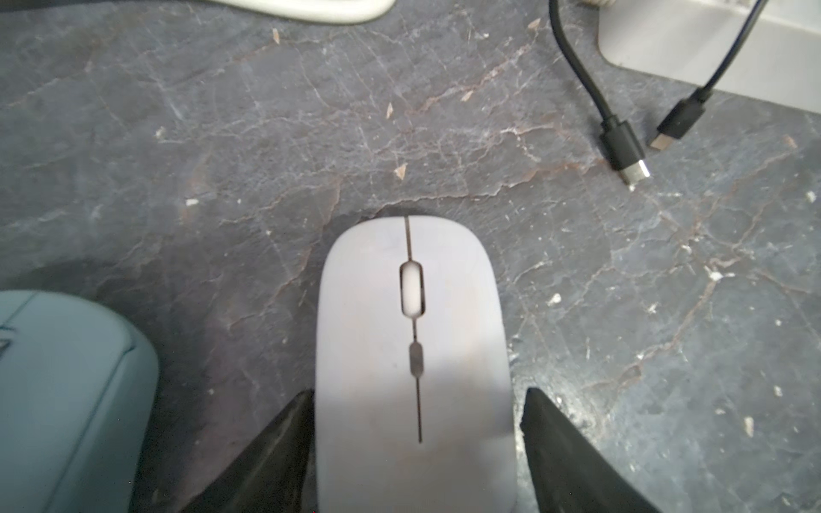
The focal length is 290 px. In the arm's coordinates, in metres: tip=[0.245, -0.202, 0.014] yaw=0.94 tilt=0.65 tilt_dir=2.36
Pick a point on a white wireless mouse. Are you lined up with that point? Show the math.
White wireless mouse: at (417, 449)
Going straight down, the gripper lands at: (414, 410)
Offset right in the picture ≈ -0.001 m
Offset up in the picture ≈ -0.002 m
Picture right, in the arm's axes = (cos(yaw), sin(yaw)) = (cos(0.94), sin(0.94)) = (0.590, 0.808)
Picture up, in the arm's axes = (-sin(yaw), cos(yaw)) = (-0.808, 0.590)
Move = offset right * picture right + offset up * picture up = -0.001 * (0.590, 0.808) + (-0.002) * (-0.808, 0.590) = (0.001, -0.002) m
Target = tip + move = (0.245, -0.202) + (0.001, -0.002) = (0.246, -0.204) m
Distance to move = sqrt(0.001^2 + (-0.002)^2) = 0.002 m
Lined up (within 0.02 m)? 0.002 < 0.02, so yes
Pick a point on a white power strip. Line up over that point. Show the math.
White power strip: at (668, 38)
Going straight down, the gripper lands at: (414, 410)
Offset right in the picture ≈ 0.100 m
Offset up in the picture ≈ 0.128 m
Picture right, in the arm's axes = (cos(yaw), sin(yaw)) = (cos(0.94), sin(0.94)) = (0.590, 0.808)
Picture up, in the arm's axes = (-sin(yaw), cos(yaw)) = (-0.808, 0.590)
Move = offset right * picture right + offset up * picture up = 0.100 * (0.590, 0.808) + 0.128 * (-0.808, 0.590) = (-0.044, 0.156) m
Target = tip + move = (0.245, -0.202) + (-0.044, 0.156) = (0.201, -0.046) m
Distance to move = sqrt((-0.044)^2 + 0.156^2) = 0.162 m
Lined up already (within 0.02 m)? 0.162 >= 0.02, so no
